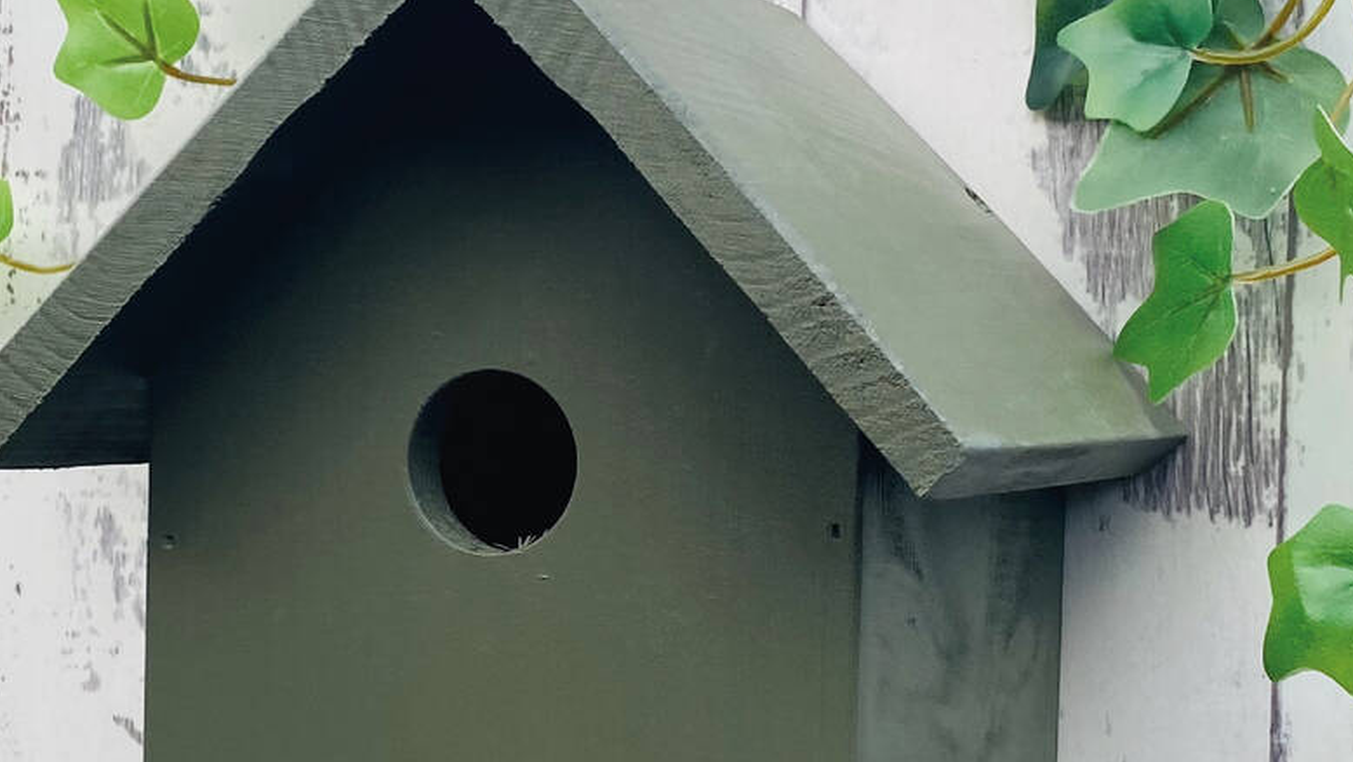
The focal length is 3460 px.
Q: For a 20mm opening, is the circular entrance hole narrow enough? (yes/no)
A: No
Q: Which is at a greater distance from the camera, the wooden bird box or the circular entrance hole?
A: The circular entrance hole
